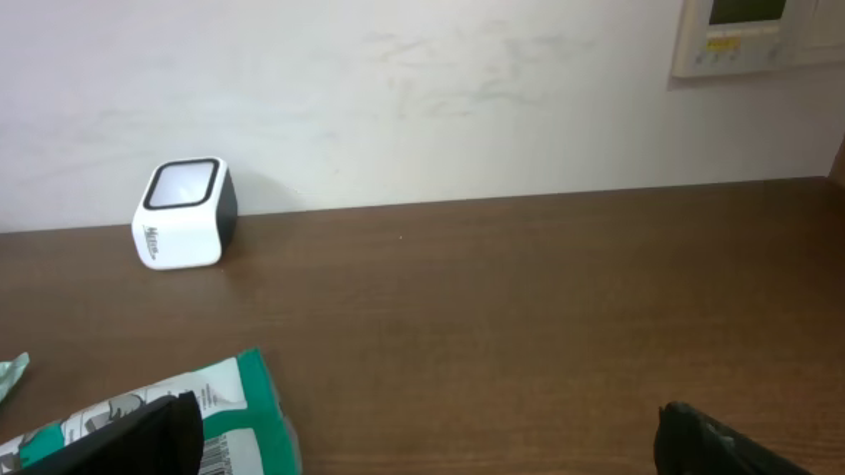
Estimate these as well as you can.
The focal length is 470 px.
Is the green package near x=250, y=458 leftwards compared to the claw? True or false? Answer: True
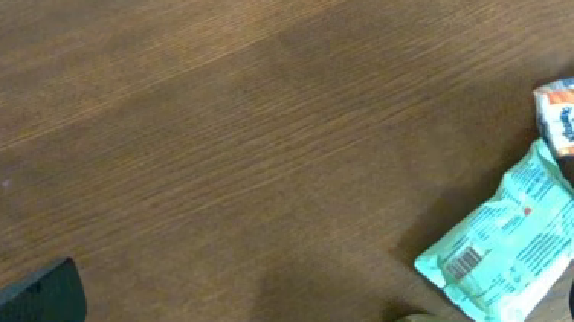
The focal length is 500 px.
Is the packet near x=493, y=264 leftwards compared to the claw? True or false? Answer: False
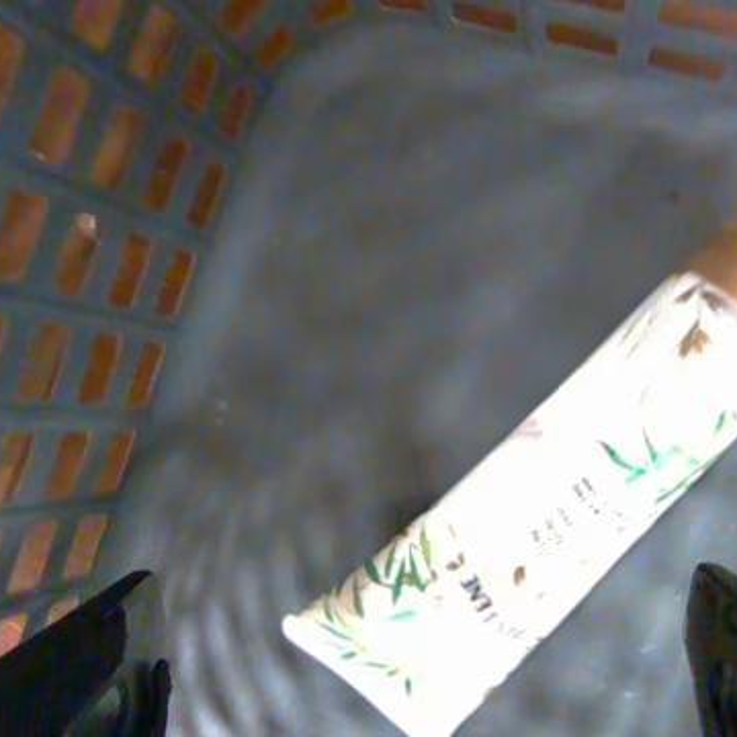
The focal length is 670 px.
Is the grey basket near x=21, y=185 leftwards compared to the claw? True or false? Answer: True
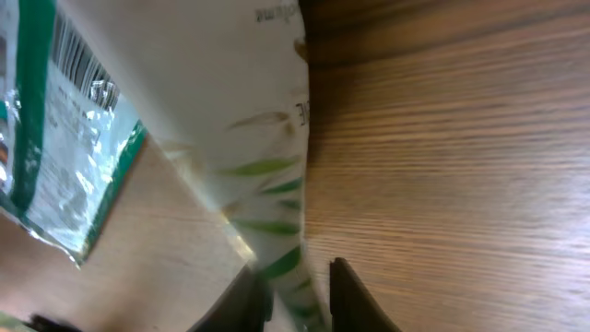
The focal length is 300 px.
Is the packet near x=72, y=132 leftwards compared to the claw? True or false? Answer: True
